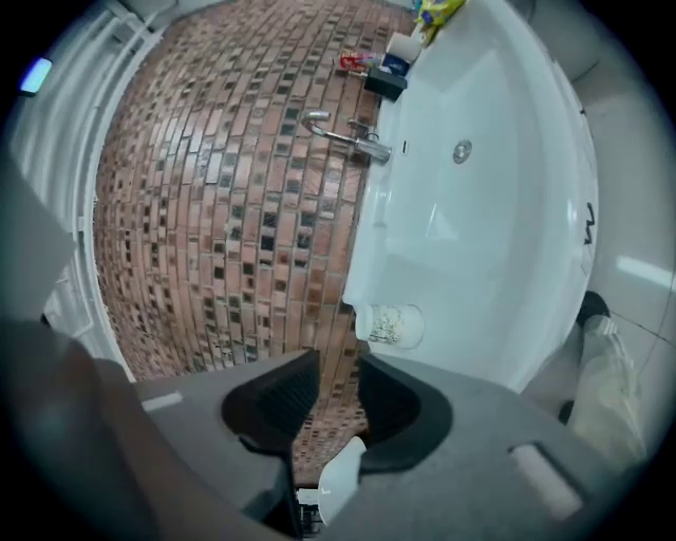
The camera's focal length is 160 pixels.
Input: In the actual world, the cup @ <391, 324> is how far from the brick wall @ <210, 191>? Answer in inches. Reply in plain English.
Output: Between the cup @ <391, 324> and the brick wall @ <210, 191>, the distance is 26.4in.
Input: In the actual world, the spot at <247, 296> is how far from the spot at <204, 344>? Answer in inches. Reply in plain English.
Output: Between the spot at <247, 296> and the spot at <204, 344>, the distance is 15.0in.
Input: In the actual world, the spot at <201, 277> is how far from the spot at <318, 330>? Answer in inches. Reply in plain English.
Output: Between the spot at <201, 277> and the spot at <318, 330>, the distance is 19.9in.
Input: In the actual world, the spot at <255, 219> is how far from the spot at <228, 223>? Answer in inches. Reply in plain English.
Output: Between the spot at <255, 219> and the spot at <228, 223>, the distance is 3.9in.
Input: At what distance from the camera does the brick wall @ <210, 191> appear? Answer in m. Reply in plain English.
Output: The camera is separated from the brick wall @ <210, 191> by 0.438m.
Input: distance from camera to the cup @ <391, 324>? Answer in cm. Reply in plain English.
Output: Seen from the camera, the cup @ <391, 324> lies at a depth of 22.3cm.
